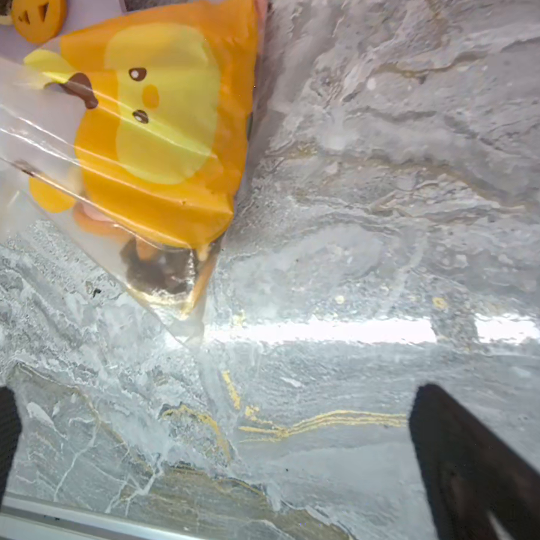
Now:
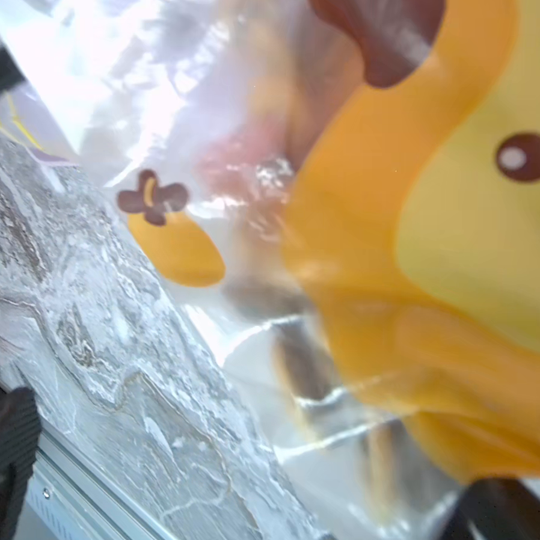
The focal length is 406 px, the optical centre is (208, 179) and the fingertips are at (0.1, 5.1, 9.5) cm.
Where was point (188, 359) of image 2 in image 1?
[52, 328]
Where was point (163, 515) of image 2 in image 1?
[56, 493]
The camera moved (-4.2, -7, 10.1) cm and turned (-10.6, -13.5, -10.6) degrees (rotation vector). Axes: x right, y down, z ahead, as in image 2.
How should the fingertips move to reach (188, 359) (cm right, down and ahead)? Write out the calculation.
Same point in image 1: (52, 328)
Lens distortion: small
Without the rotation = (52, 328) rotated by (10.6, 13.5, 10.6) degrees = (143, 222)
Disparity in y = 222 - 359 = -137 px
Pixels from centre = 222 - 179 = 43 px
Depth = (focal length * move down - pixels from centre * move ahead) / disparity = (406 * (-7) - 43 * 10.1) / (-137) = (-2842 - 434.3) / (-137) = -3276.3 / (-137) = 23.9 cm
Right of the camera ≈ -1.2 cm
Down from the camera ≈ 9.9 cm
From the fingertips = (right, down, depth) - fingertips = (-1.2, 9.9, 23.9) - (0.1, 5.1, 9.5) = (-1.3, 4.8, 14.4) cm
Between the fingers? no
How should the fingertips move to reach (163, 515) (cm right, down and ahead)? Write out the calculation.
Same point in image 1: (56, 493)
Lens distortion: small
Without the rotation = (56, 493) rotated by (10.6, 13.5, 10.6) degrees = (129, 353)
Disparity in y = 353 - 515 = -162 px
Pixels from centre = 353 - 179 = 174 px
Depth = (focal length * move down - pixels from centre * move ahead) / disparity = (406 * (-7) - 174 * 10.1) / (-162) = (-2842 - 1757.4) / (-162) = -4599.4 / (-162) = 28.4 cm
Right of the camera ≈ -3.2 cm
Down from the camera ≈ 22.0 cm
From the fingertips = (right, down, depth) - fingertips = (-3.2, 22.0, 28.4) - (0.1, 5.1, 9.5) = (-3.3, 16.9, 18.9) cm
Between the fingers? no
